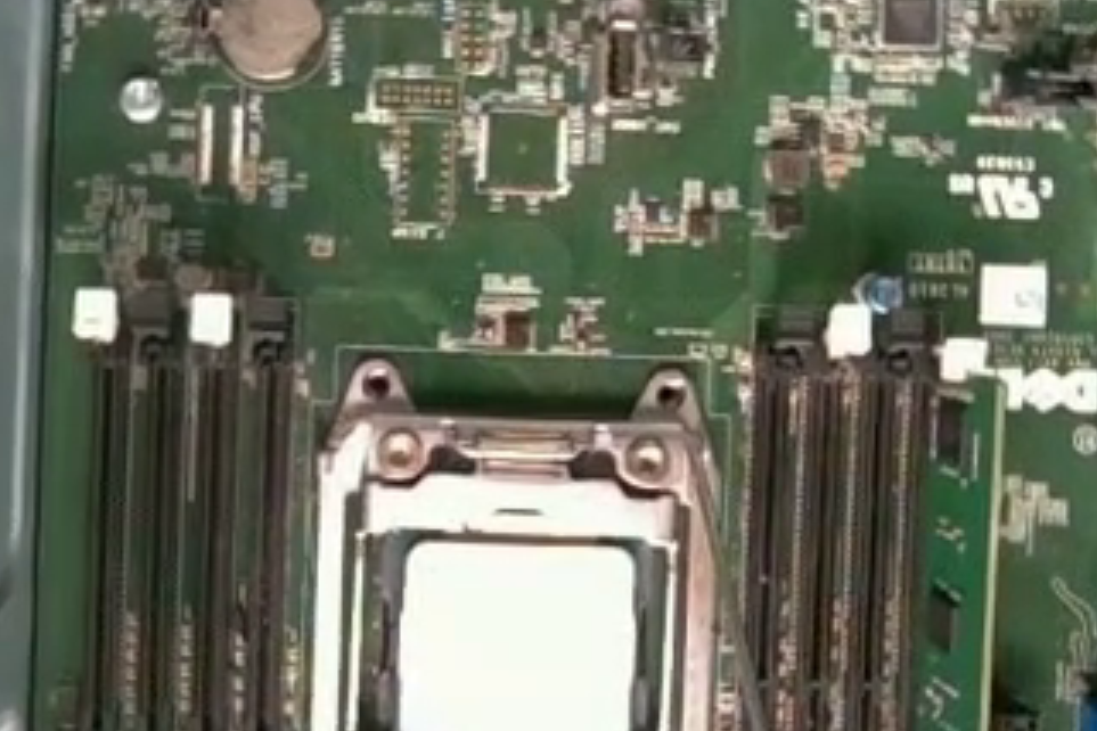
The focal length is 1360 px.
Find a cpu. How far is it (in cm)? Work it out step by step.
Pixel: (517, 643)
Edges: (393, 649), (636, 656)
Span in pixels = sqrt((636 - 393)**2 + (656 - 649)**2) = 243 px
Actual span ~ 4.5 cm
Depth = focal length * actual span / span in pixels = 1360 * 4.5 / 243 = 25.2 cm
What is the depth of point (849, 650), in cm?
25.8
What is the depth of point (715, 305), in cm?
26.0
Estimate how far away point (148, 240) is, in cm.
25.6
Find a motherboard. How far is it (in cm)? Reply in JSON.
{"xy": [551, 158], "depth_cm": 25.9}
